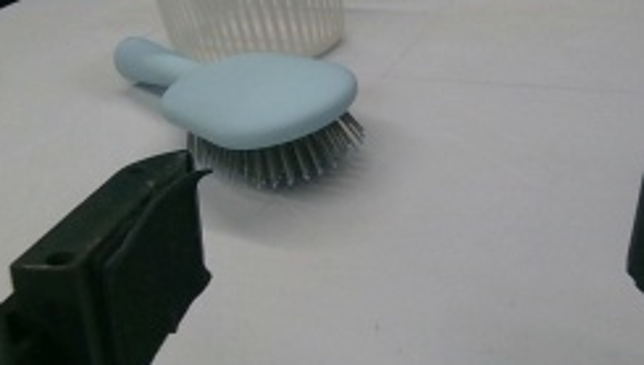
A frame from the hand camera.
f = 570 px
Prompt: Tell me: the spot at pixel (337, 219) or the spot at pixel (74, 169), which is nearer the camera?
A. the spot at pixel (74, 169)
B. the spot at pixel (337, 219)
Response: B

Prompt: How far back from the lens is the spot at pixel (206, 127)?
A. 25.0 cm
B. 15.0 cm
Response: A

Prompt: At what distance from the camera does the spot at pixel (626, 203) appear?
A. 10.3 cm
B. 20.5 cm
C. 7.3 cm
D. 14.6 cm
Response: B

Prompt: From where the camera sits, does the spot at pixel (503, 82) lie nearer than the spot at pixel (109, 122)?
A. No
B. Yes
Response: B

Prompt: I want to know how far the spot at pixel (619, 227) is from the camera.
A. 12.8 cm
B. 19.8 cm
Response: B

